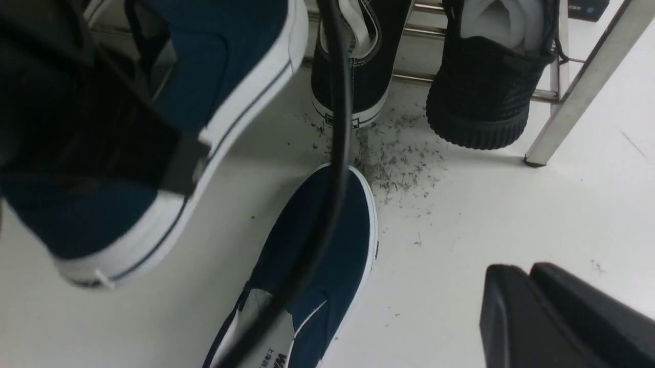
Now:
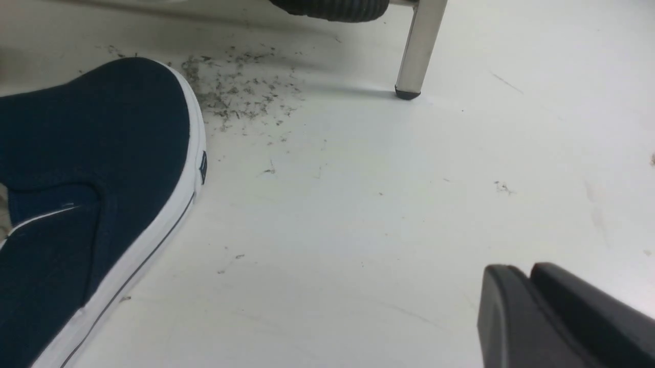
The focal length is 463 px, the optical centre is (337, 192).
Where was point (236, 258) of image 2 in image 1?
[395, 317]
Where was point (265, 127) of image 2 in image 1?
[415, 199]
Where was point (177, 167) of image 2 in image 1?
[363, 262]
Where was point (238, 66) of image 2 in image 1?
[397, 132]
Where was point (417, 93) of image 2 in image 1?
[544, 164]
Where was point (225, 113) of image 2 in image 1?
[387, 185]
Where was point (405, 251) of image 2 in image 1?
hidden
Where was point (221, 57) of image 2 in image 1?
[384, 122]
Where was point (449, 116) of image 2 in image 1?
[568, 187]
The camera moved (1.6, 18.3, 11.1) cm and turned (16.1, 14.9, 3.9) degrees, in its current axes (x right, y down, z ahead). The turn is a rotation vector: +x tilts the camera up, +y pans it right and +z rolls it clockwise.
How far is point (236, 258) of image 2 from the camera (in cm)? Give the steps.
In image 1: (395, 317)
Lens distortion: small
Corrected for the turn = (395, 317) rotated by (-16.1, -14.9, -3.9) degrees = (287, 472)
Parallax in y = 472 − 258 = 214 px
Pixels from centre = 472 − 192 = 280 px
Depth = (focal length × move down − pixels from centre × move ahead) ÷ parallax = (463 × 18.3 − 280 × 11.1) ÷ 214 = (8472.9 − 3108) ÷ 214 = 5364.9 ÷ 214 = 25.1 cm
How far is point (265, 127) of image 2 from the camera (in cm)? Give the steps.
In image 1: (415, 199)
Lens distortion: small
Corrected for the turn = (415, 199) rotated by (-16.1, -14.9, -3.9) degrees = (299, 332)
Parallax in y = 332 − 127 = 205 px
Pixels from centre = 332 − 192 = 140 px
Depth = (focal length × move down − pixels from centre × move ahead) ÷ parallax = (463 × 18.3 − 140 × 11.1) ÷ 205 = (8472.9 − 1554) ÷ 205 = 6918.9 ÷ 205 = 33.8 cm
